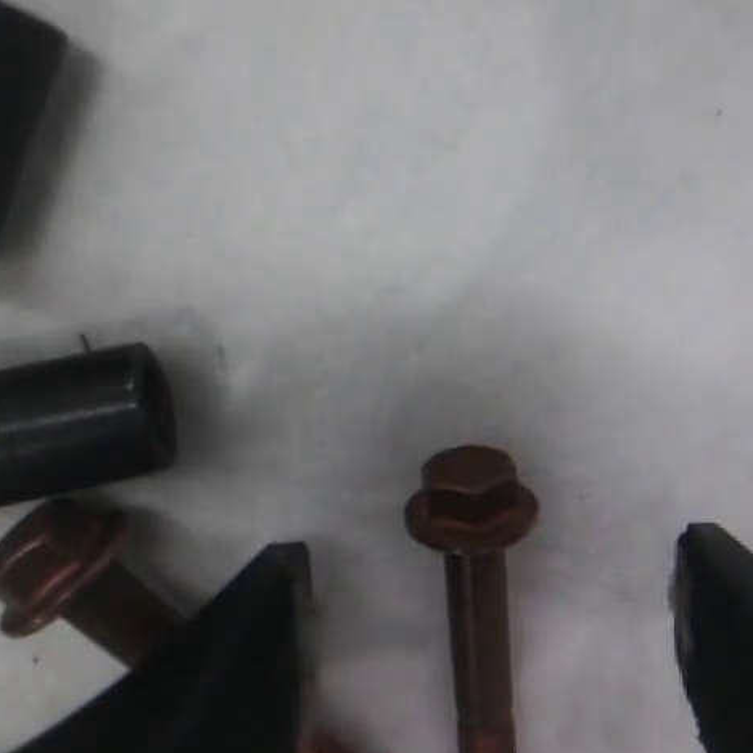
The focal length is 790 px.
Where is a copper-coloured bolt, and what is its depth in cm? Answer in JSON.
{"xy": [55, 567], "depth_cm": 9.8}
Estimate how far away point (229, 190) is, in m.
0.11
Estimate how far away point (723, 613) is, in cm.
9.8
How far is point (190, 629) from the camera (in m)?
0.09
